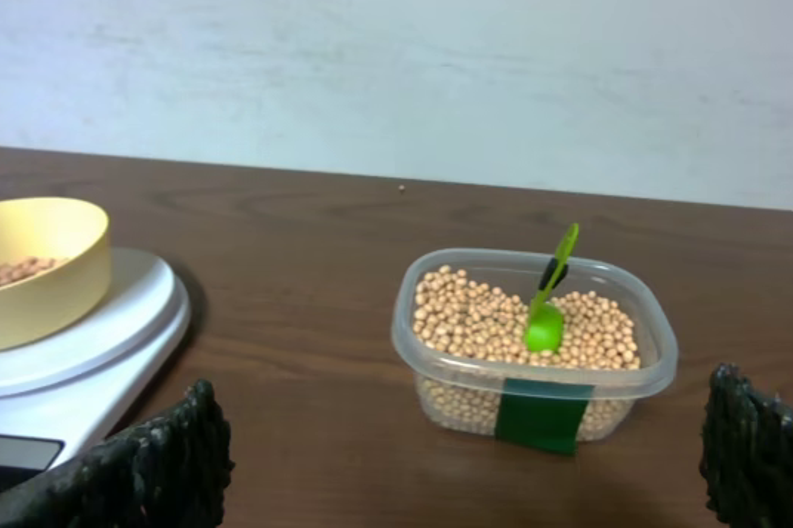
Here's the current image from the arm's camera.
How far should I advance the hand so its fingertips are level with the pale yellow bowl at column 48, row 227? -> 233 mm
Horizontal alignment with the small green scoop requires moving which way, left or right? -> right
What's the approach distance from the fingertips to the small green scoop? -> 183 mm
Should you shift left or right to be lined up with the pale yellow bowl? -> left
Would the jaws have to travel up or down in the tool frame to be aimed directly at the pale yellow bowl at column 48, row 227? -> down
